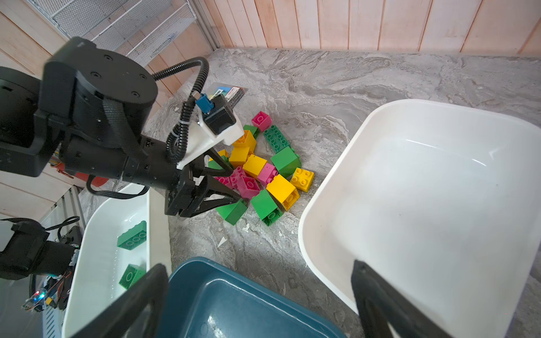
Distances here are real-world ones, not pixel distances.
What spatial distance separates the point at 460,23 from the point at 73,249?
2.928 feet

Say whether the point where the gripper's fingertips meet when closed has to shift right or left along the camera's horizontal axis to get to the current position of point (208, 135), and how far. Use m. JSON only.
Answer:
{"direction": "left", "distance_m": 0.056}

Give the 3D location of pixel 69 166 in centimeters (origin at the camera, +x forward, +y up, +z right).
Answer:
(18.2, -0.1, -18.0)

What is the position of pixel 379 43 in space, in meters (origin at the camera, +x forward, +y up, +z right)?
(0.430, 0.260, 0.278)

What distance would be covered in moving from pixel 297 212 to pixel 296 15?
0.497 meters

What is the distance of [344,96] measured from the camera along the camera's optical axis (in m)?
0.384

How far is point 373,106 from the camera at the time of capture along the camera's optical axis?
344 mm

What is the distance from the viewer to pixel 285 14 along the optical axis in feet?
1.722

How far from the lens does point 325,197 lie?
0.794 feet

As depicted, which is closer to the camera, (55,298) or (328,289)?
(328,289)

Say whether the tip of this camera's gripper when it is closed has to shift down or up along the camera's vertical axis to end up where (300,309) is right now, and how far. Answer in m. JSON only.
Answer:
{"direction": "down", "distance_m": 0.080}

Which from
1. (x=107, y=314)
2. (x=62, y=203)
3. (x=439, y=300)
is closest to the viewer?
(x=107, y=314)

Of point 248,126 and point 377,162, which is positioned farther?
point 248,126

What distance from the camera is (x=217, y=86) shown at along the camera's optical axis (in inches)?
23.89

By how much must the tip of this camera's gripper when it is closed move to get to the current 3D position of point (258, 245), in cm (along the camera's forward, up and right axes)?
(20.4, -6.8, 0.2)

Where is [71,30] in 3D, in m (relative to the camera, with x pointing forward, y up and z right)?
(0.496, 0.334, -0.489)

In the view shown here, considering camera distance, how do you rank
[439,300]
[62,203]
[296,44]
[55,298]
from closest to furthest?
[439,300] → [55,298] → [296,44] → [62,203]

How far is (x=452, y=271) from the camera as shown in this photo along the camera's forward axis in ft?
0.655

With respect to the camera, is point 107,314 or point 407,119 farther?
point 407,119

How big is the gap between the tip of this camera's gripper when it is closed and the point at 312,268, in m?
0.126

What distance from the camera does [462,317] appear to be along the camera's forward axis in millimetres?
181

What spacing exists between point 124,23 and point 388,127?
2.458 ft

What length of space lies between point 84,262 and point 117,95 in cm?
36.8

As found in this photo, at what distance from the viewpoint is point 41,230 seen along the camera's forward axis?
385mm

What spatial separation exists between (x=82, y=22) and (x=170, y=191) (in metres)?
0.599

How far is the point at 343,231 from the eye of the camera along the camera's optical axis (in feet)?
0.843

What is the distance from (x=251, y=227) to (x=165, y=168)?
0.165 meters
